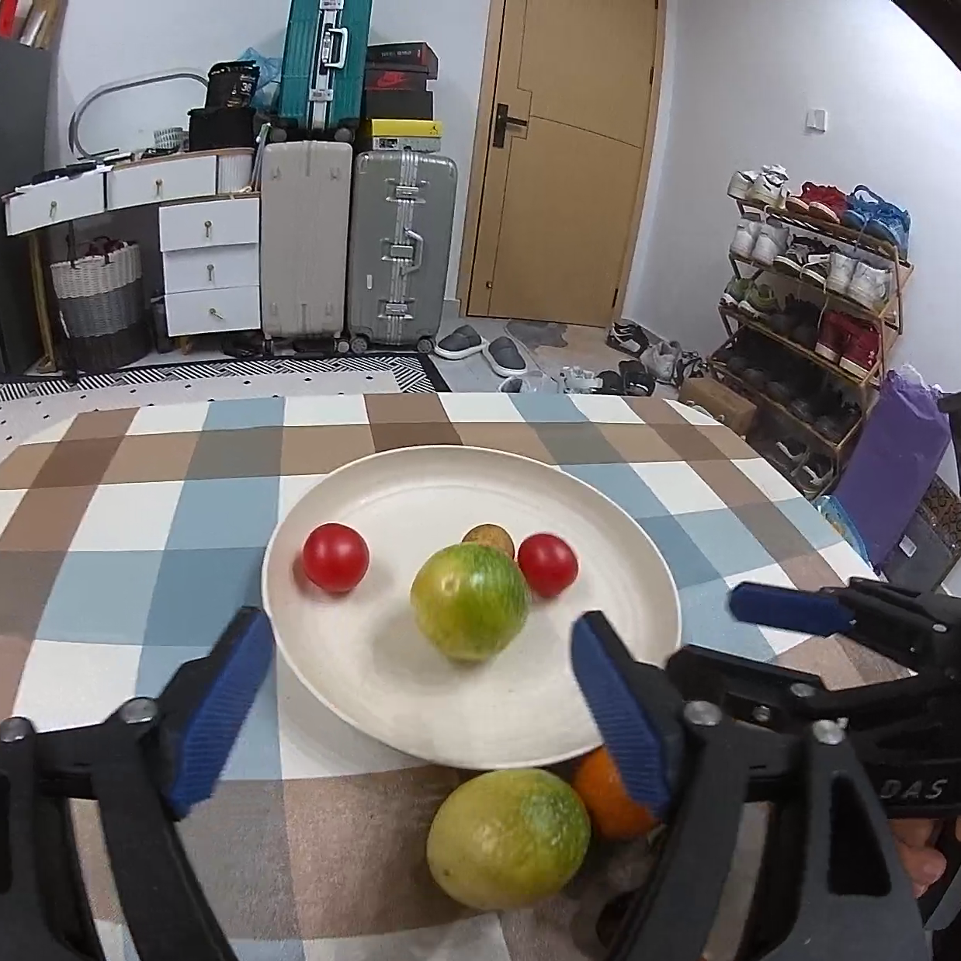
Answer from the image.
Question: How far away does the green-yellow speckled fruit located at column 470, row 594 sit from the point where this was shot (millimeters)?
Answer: 196 mm.

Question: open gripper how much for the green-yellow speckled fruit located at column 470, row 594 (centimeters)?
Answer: Approximately 5.2 cm.

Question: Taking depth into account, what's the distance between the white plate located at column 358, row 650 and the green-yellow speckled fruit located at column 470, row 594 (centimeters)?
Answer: Approximately 7.0 cm.

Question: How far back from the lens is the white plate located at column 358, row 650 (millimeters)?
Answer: The white plate located at column 358, row 650 sits about 225 mm away.

